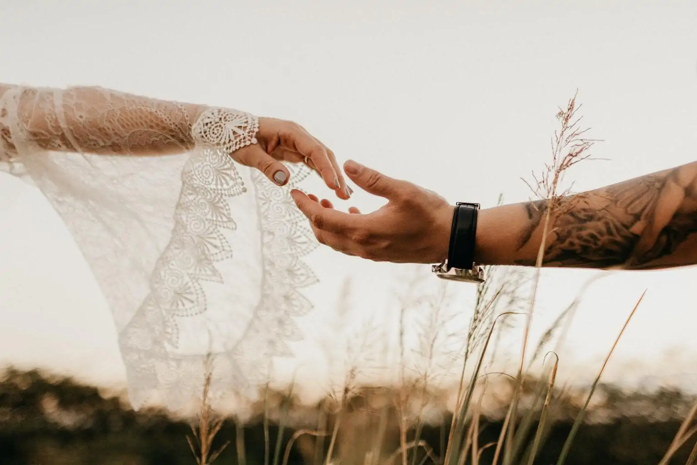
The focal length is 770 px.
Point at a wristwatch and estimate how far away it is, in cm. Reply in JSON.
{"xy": [461, 247], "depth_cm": 72.7}
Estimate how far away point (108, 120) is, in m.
0.859
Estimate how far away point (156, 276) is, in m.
0.859
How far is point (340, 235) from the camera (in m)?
0.817
